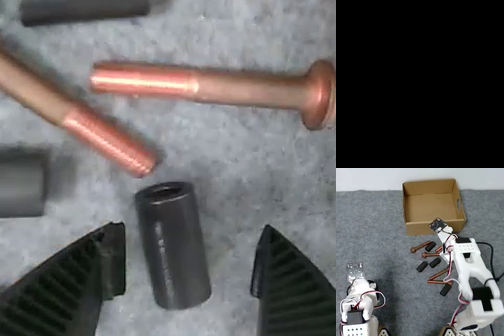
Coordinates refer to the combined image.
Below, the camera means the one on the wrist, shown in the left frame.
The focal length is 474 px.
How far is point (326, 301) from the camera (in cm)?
9.9
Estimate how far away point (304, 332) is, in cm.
9.1
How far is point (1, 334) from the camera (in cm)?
8.7
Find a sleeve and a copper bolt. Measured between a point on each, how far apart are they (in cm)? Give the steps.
Sleeve: pixel (172, 244), depth ≈ 13.4 cm
Copper bolt: pixel (225, 86), depth ≈ 13.7 cm
Offset across the image ≈ 4.8 cm
Depth offset = 13.7 - 13.4 = 0.3 cm
Straight-line distance = √(offset across the image² + depth offset²) = √(4.8² + 0.3²) = 4.8 cm
